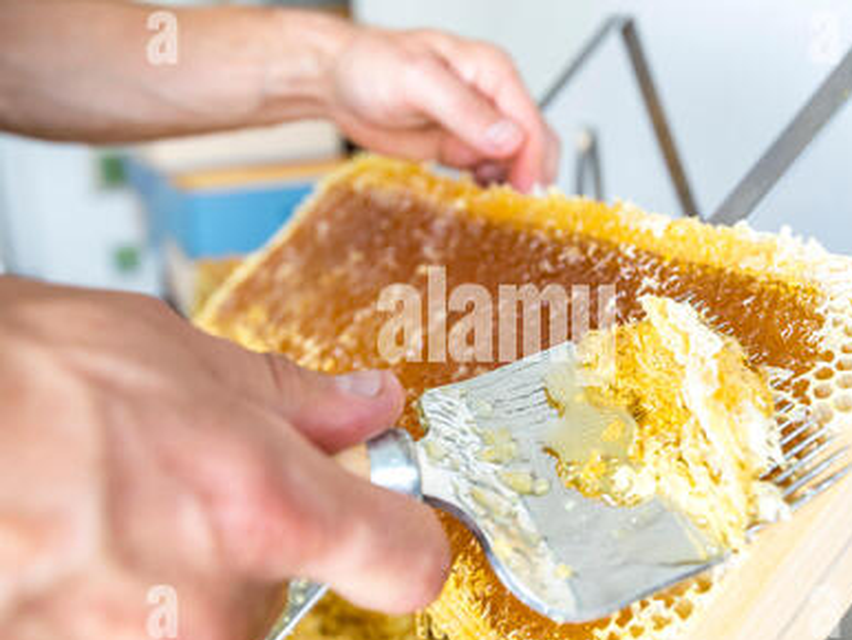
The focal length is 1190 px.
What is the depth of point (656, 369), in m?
0.36
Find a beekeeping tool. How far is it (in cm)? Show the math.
Location: (539, 506)
Edge pixels: (341, 462), (831, 484)
Span in the image = sqrt((831 - 341)^2 + (484 - 462)^2) = 490 px
Physical span: about 13.5 cm
Depth = focal length * physical span / span in the image = 1190 * 13.5 / 490 = 32.8 cm
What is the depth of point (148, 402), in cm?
27.5
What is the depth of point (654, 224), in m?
0.43
